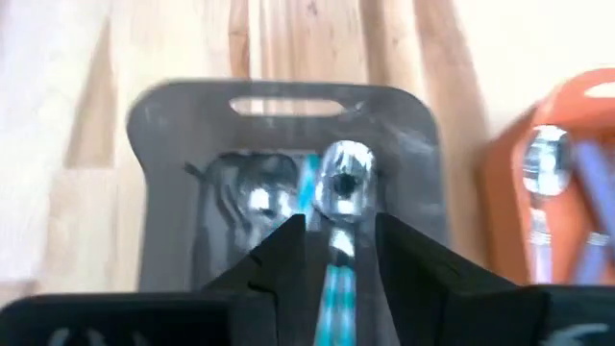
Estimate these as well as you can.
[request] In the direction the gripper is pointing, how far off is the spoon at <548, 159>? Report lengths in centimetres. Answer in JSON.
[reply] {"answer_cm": 10}
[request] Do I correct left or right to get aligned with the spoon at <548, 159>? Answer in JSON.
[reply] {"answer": "right"}
